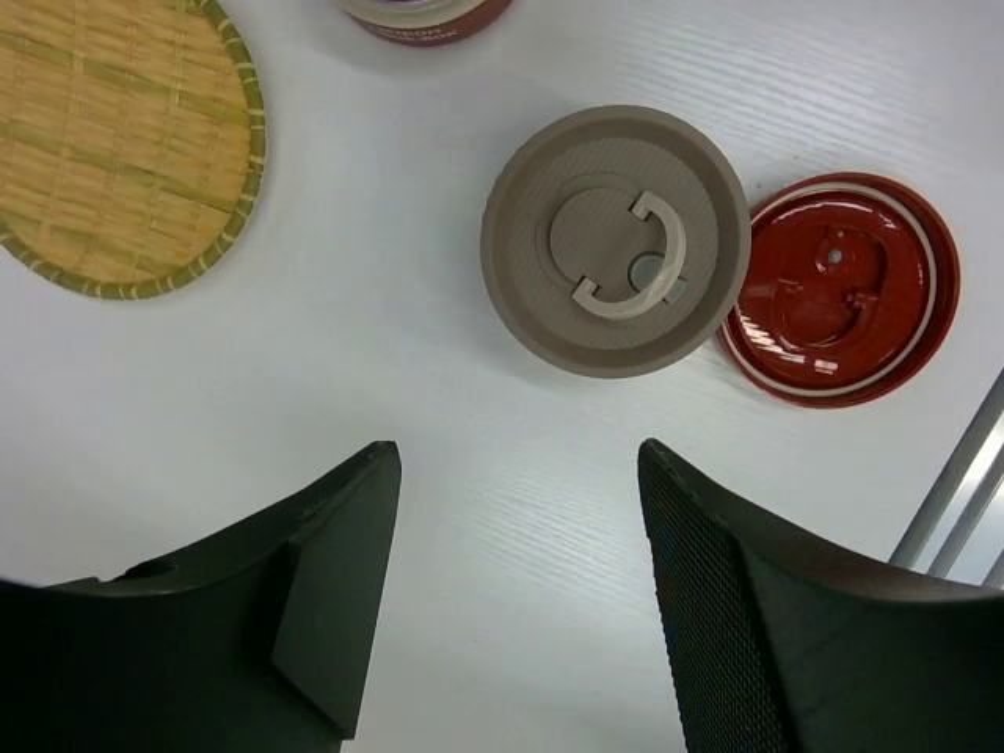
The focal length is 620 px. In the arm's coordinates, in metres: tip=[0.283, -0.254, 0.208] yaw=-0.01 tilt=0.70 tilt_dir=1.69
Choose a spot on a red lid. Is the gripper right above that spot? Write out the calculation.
Red lid: at (838, 287)
Where the gripper would land: (550, 368)
Error right in the picture ≈ 0.144 m
Error up in the picture ≈ 0.033 m
Picture right, in the arm's axes = (cos(yaw), sin(yaw)) = (cos(-0.01), sin(-0.01)) = (1.000, -0.010)
Picture up, in the arm's axes = (-sin(yaw), cos(yaw)) = (0.010, 1.000)
Move = error right * picture right + error up * picture up = 0.144 * (1.000, -0.010) + 0.033 * (0.010, 1.000) = (0.144, 0.032) m
New position = tip + move = (0.283, -0.254) + (0.144, 0.032) = (0.427, -0.222) m
Distance to move = sqrt(0.144^2 + 0.032^2) = 0.148 m
Lined up (within 0.02 m)? 0.148 >= 0.02, so no
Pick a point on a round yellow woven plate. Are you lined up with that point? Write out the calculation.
Round yellow woven plate: at (110, 148)
Where the gripper would land: (550, 368)
Error right in the picture ≈ -0.241 m
Error up in the picture ≈ 0.112 m
Picture right, in the arm's axes = (cos(yaw), sin(yaw)) = (cos(-0.01), sin(-0.01)) = (1.000, -0.010)
Picture up, in the arm's axes = (-sin(yaw), cos(yaw)) = (0.010, 1.000)
Move = error right * picture right + error up * picture up = -0.241 * (1.000, -0.010) + 0.112 * (0.010, 1.000) = (-0.240, 0.114) m
New position = tip + move = (0.283, -0.254) + (-0.240, 0.114) = (0.043, -0.140) m
Distance to move = sqrt((-0.240)^2 + 0.114^2) = 0.266 m
Lined up (within 0.02 m)? 0.266 >= 0.02, so no
